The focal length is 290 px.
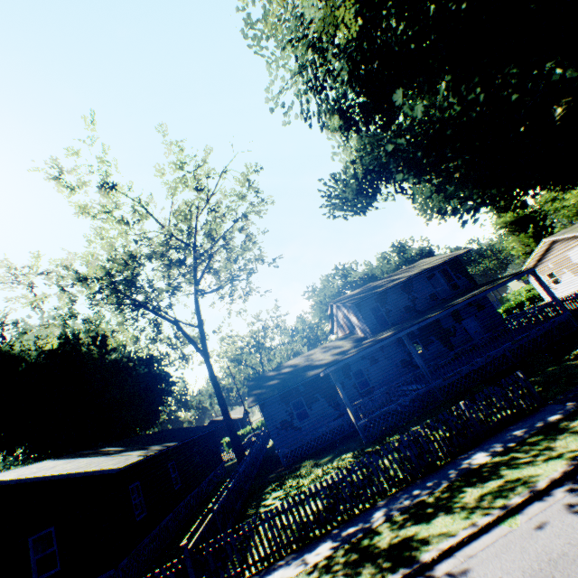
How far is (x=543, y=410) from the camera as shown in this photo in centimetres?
953

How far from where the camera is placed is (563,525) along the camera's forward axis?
518cm

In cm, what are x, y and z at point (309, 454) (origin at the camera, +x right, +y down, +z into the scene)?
(135, 1104, 1925)

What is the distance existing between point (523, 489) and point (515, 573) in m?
2.17

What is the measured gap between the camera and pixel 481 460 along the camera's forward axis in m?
8.38

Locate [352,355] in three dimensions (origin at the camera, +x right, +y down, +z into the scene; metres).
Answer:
(3.77, 3.93, 17.11)

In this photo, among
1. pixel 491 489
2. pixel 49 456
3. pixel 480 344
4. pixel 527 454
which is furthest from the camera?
pixel 49 456

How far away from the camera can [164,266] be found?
28688 mm

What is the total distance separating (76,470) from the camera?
12492 mm

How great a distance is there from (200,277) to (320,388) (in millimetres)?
17536

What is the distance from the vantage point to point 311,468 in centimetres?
1625

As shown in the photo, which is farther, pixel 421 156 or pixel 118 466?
pixel 421 156

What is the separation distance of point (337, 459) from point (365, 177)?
63.6 feet

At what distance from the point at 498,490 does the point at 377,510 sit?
3389 mm

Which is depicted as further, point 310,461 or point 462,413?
point 310,461

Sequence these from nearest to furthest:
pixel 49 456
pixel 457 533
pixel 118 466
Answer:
1. pixel 457 533
2. pixel 118 466
3. pixel 49 456

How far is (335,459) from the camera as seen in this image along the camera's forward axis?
1585cm

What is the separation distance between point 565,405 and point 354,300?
48.3 ft

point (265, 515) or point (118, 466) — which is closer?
point (265, 515)

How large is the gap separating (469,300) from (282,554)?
55.0ft

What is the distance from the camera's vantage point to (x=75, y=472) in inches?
484

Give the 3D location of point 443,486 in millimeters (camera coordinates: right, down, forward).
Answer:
(4287, 5463, 8000)

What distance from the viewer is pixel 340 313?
92.6 ft
